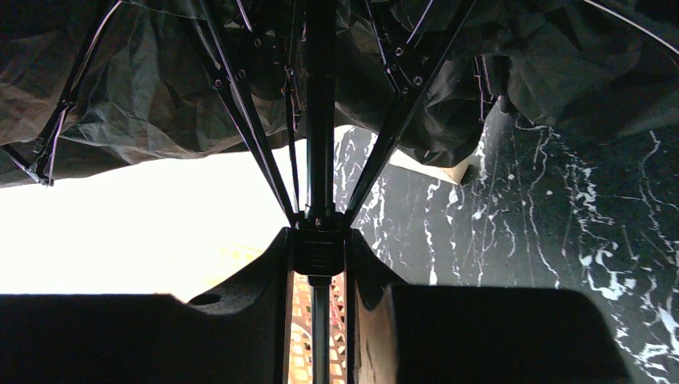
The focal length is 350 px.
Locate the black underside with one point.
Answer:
[161,88]

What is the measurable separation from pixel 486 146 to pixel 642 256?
0.20 meters

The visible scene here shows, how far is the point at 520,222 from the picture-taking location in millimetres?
356

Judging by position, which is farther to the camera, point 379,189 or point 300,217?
point 379,189

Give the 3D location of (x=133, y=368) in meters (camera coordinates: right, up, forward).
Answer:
(-0.020, -0.017, 0.034)

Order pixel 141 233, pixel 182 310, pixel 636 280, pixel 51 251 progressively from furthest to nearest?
pixel 141 233, pixel 51 251, pixel 636 280, pixel 182 310

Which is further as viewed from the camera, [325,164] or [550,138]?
[550,138]

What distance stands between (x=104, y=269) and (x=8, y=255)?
13.2 centimetres

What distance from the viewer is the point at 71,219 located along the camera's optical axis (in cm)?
60.7

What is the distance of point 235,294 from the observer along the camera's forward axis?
0.253 ft

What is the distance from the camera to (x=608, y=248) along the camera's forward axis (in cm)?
28.3

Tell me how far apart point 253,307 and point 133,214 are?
70.7 cm

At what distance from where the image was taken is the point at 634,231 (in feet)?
0.89

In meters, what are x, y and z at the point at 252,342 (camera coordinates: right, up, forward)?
(-0.017, -0.028, 0.067)

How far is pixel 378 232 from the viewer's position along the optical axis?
55.7 centimetres

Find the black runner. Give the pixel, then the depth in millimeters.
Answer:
[319,254], 133 millimeters

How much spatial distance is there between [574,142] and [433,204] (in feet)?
0.60

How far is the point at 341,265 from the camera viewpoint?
0.13 meters

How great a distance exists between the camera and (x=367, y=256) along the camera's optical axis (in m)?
0.11
